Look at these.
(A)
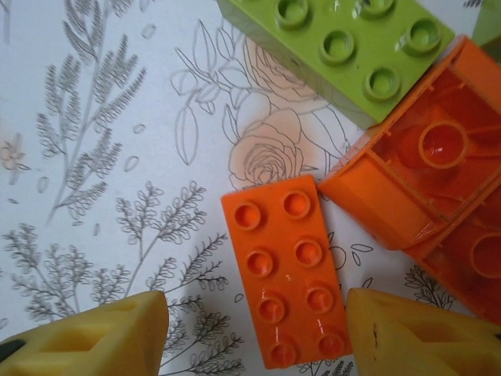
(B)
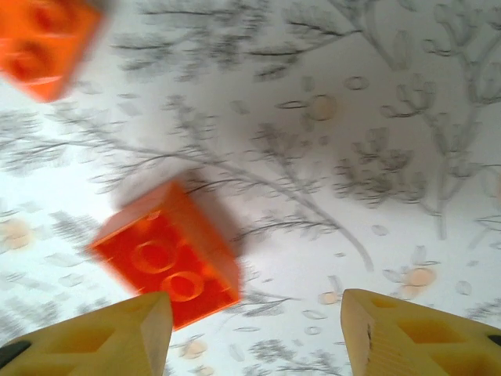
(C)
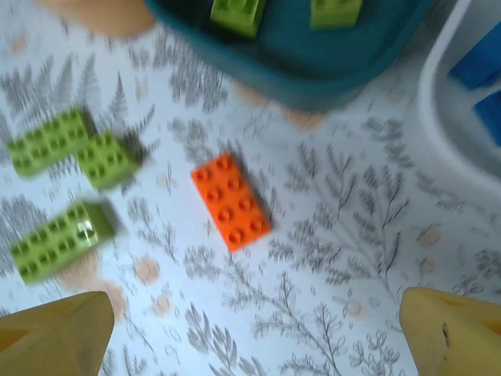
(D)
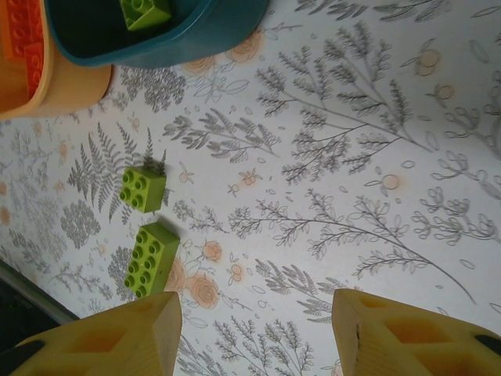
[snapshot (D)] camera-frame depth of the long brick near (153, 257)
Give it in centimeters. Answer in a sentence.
The range from the camera to the long brick near (153, 257) is 25.9 cm.
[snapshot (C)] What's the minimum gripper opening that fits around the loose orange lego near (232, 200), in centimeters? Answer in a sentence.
The estimated width of the loose orange lego near (232, 200) is 3.3 cm.
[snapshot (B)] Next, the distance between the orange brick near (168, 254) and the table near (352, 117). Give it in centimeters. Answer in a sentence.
The 3D distance between the orange brick near (168, 254) and the table near (352, 117) comes to 7.9 cm.
